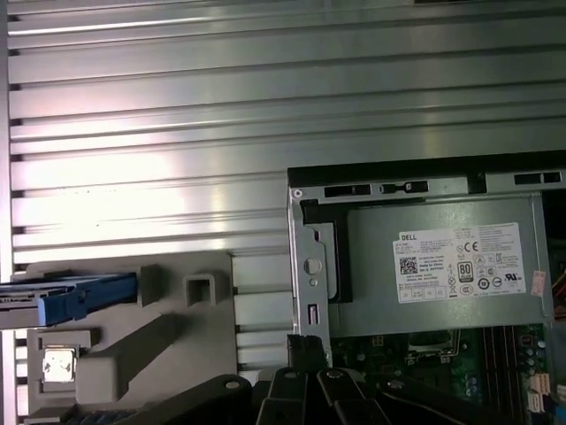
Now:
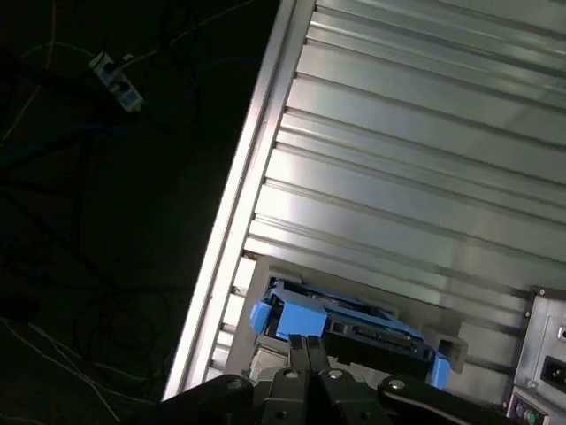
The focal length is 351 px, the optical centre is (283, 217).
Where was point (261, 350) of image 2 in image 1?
[48, 351]
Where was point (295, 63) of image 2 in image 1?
[6, 76]
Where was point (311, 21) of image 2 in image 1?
[9, 32]
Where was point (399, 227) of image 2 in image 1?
[149, 192]
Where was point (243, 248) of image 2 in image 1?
[14, 262]
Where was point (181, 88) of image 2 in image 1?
hidden
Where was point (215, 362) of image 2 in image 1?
[22, 378]
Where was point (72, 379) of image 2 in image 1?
out of view
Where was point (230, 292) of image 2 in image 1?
hidden
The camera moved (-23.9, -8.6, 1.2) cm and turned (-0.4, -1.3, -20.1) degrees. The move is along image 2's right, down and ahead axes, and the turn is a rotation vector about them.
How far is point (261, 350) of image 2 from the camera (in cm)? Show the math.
Match in image 1: (48, 351)
Lens distortion: small
With the camera's turn undone = (48, 351) rotated by (0.4, 1.3, 20.1) degrees = (29, 260)
Parallax in x = 29 - 261 = -232 px
Pixels from centre = 29 - 283 = -254 px
Depth = (focal length * move right - pixels from centre * move ahead) / parallax = (351 * (-23.9) - (-254) * 1.2) / (-232) = (-8388.9 - (-304.8)) / (-232) = -8084.1 / (-232) = 34.8 cm
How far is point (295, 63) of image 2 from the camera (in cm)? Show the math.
Match in image 1: (6, 76)
Lens distortion: small
With the camera's turn undone = (6, 76) rotated by (0.4, 1.3, 20.1) degrees = (82, -9)
Parallax in x = 82 - 295 = -213 px
Pixels from centre = 82 - 283 = -201 px
Depth = (focal length * move right - pixels from centre * move ahead) / parallax = (351 * (-23.9) - (-201) * 1.2) / (-213) = (-8388.9 - (-241.2)) / (-213) = -8147.7 / (-213) = 38.3 cm
